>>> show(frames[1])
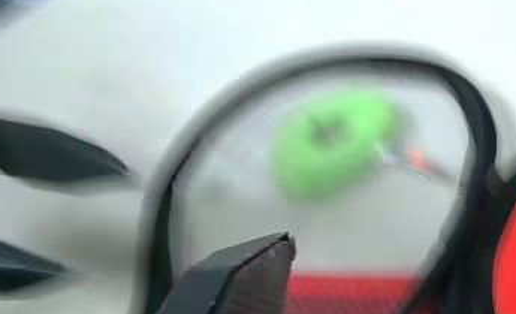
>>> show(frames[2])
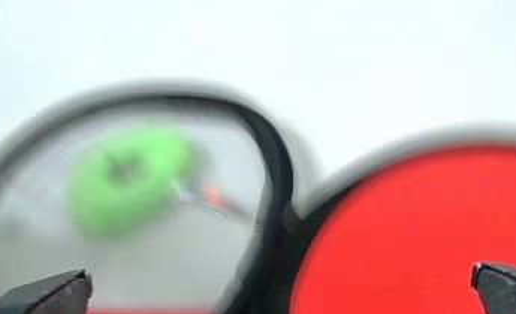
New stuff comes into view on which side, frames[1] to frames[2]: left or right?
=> right
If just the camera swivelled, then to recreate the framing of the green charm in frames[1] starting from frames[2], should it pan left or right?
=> left
